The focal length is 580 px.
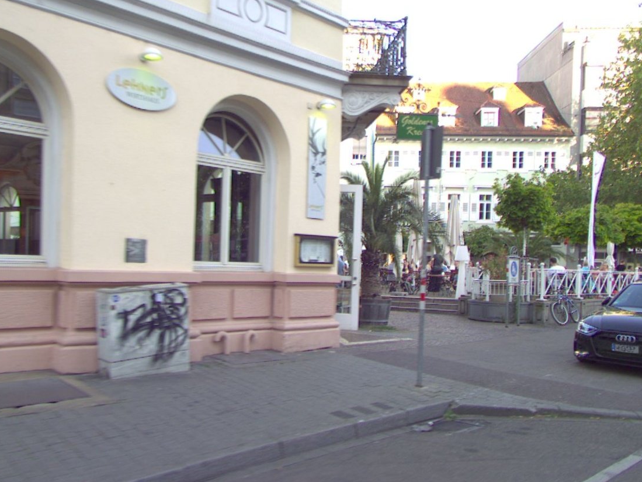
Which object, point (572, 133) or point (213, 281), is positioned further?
point (572, 133)

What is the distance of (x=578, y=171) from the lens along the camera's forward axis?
125 ft

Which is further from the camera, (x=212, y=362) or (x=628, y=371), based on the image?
(x=628, y=371)

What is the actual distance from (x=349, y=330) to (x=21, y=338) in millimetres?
6812

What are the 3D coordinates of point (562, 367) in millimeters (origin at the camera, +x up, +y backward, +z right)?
(-1832, -9046, 3585)

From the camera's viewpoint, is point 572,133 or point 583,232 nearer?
point 583,232

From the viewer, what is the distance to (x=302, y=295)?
31.0 ft

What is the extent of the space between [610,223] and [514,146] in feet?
91.1

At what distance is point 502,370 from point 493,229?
25.9m

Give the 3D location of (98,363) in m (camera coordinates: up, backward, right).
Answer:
(-1.44, -6.78, -2.72)

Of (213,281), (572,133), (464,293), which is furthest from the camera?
(572,133)

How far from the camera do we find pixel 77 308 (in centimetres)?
670

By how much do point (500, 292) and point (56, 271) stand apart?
12.7 meters

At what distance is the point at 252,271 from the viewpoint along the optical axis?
9.01 m

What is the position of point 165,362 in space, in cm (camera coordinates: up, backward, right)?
(-148, -711, -197)

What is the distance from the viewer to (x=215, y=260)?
28.8 ft

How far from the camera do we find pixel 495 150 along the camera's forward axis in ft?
154

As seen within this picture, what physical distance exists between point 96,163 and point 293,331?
3.99 meters

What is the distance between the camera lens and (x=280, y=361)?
809 cm

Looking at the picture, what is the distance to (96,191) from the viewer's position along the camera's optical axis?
6.94m

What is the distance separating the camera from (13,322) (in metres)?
6.43

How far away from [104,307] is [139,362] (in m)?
0.78

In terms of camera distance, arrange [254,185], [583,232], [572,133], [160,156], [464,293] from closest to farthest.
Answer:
1. [160,156]
2. [254,185]
3. [464,293]
4. [583,232]
5. [572,133]
